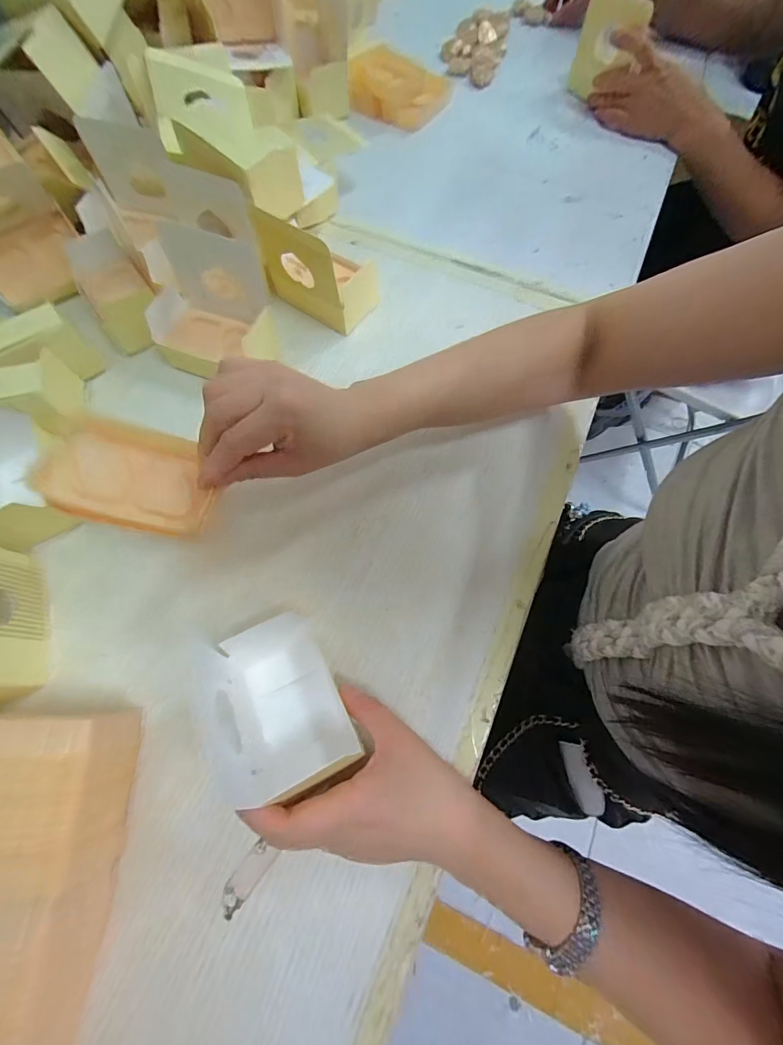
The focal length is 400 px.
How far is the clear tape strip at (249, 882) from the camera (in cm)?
26.3
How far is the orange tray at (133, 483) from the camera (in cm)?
26.7
